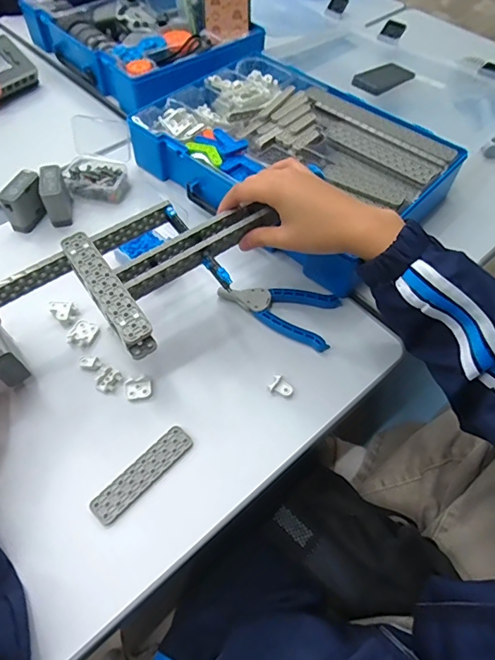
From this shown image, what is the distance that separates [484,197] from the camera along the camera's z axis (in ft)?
2.174

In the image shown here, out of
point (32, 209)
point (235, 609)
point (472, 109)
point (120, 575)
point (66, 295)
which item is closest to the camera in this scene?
point (120, 575)

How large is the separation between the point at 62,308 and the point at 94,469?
0.589 ft

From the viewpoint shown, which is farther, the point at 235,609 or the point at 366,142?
the point at 366,142

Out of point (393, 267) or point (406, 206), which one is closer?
point (393, 267)

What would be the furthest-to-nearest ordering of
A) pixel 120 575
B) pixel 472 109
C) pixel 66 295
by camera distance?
1. pixel 472 109
2. pixel 66 295
3. pixel 120 575

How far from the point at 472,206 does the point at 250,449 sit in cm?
49.0

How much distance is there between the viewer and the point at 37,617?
0.341 meters

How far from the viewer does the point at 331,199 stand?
398 millimetres

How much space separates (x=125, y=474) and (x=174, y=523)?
61mm

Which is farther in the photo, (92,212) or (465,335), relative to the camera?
(92,212)

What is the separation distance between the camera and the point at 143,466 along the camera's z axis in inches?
15.95

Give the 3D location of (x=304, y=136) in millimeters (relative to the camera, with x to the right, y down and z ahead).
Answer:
(74, -250, 596)

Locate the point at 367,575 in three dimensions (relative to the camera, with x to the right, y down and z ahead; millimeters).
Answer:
(120, 247, 464)

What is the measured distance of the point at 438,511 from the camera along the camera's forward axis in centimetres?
52.4

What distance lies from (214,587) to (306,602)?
0.310ft

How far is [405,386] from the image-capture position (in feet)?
2.328

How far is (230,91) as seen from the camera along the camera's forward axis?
0.650m

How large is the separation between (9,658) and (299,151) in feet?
1.854

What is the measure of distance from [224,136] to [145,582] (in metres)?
0.487

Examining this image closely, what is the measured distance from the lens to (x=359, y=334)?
49.6 centimetres

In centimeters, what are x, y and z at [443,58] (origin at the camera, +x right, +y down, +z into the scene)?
(32.9, -45.7, 77.6)

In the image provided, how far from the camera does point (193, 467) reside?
1.336 feet
